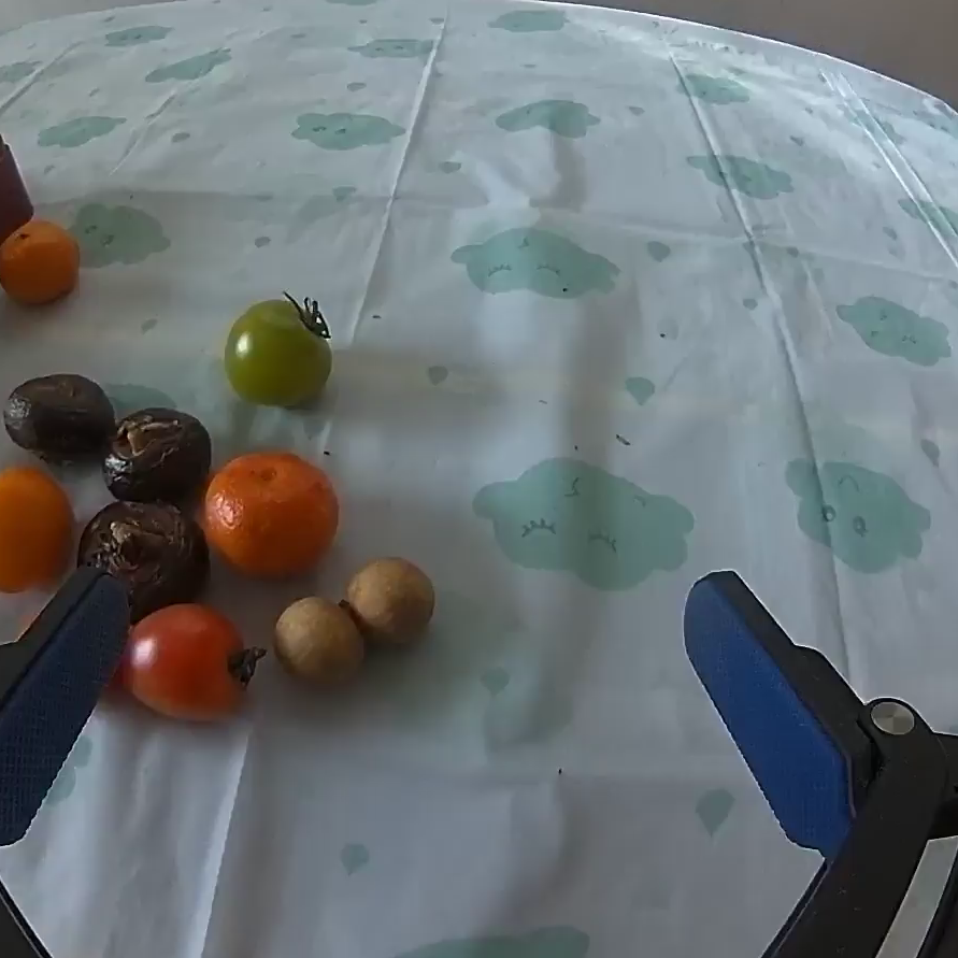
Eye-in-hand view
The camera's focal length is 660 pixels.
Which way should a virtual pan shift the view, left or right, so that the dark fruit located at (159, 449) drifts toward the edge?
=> Right
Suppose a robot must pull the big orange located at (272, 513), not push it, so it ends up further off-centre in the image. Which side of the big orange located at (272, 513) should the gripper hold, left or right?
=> Left
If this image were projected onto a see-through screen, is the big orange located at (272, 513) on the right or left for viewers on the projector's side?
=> Left
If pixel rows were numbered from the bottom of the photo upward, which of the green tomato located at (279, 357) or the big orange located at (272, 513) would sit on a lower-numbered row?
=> The big orange
